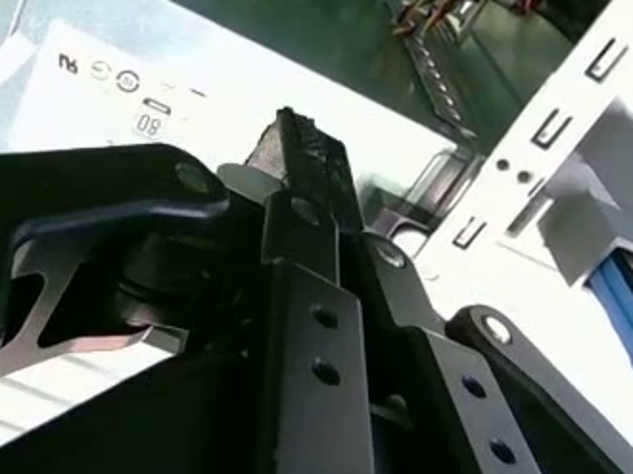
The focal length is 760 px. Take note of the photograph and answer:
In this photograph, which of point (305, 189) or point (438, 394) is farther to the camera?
point (305, 189)

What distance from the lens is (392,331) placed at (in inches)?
4.29

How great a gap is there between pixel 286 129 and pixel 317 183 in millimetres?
19

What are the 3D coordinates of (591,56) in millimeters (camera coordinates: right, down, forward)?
(68, -45, 195)

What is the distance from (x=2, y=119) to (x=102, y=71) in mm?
34

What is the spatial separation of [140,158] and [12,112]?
4.56 inches

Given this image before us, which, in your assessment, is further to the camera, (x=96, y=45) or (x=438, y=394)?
(x=96, y=45)

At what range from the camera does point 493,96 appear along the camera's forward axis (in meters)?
0.262

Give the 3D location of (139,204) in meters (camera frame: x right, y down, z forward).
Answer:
(-0.025, -0.005, 0.104)

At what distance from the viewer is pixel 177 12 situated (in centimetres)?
19.8

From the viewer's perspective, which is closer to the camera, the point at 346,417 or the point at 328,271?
the point at 346,417

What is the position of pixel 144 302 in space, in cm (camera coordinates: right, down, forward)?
(-2.5, 1.0, 11.1)

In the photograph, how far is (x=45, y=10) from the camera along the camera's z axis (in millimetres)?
195

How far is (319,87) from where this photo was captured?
211 millimetres

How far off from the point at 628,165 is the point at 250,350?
320mm

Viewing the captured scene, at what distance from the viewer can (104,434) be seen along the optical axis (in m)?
0.074

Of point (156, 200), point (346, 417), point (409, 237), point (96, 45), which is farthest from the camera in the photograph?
point (409, 237)

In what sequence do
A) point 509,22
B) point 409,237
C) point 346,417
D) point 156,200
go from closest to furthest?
point 346,417 < point 156,200 < point 409,237 < point 509,22

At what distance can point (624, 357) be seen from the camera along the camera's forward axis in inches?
19.19

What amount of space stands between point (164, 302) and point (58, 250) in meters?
0.022

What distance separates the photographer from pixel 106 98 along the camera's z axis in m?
0.210

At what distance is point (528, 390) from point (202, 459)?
0.181ft

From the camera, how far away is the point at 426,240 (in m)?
0.227
